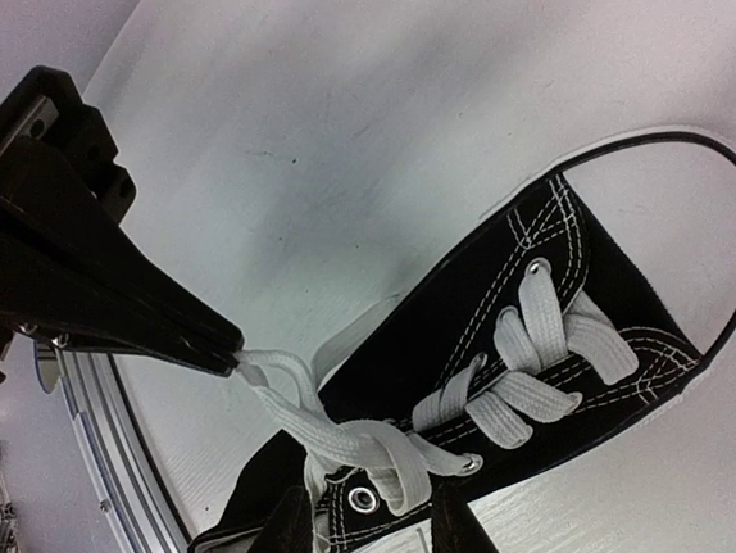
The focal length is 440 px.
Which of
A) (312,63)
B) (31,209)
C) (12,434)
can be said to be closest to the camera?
(31,209)

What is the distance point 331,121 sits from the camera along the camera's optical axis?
218 millimetres

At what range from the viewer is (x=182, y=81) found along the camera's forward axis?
30.2 centimetres

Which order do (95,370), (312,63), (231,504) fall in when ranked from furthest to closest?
(95,370) → (312,63) → (231,504)

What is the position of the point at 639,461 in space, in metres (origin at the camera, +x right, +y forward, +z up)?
(0.099, 0.131, -0.067)

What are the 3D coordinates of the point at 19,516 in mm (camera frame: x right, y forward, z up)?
(-537, 462, -367)

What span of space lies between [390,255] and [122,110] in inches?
12.90

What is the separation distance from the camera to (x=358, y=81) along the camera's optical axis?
0.699ft

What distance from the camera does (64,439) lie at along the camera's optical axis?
13.66 inches

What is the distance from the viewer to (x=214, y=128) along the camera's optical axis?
270mm

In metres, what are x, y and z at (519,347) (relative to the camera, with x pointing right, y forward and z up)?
(0.041, 0.114, -0.019)

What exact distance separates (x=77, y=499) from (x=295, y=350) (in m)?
0.329

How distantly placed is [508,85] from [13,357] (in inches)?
25.37

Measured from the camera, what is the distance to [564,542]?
140 millimetres

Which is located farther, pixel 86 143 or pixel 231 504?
pixel 231 504

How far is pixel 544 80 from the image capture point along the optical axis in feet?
0.536

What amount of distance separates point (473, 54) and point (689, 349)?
15.3cm

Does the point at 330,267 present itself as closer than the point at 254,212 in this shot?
Yes

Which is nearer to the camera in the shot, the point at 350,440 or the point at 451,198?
the point at 350,440

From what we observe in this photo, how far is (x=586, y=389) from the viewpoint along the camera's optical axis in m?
0.107

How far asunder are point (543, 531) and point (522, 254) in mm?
110

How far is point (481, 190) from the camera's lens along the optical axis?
174 mm

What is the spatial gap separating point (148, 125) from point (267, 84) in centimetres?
14.1
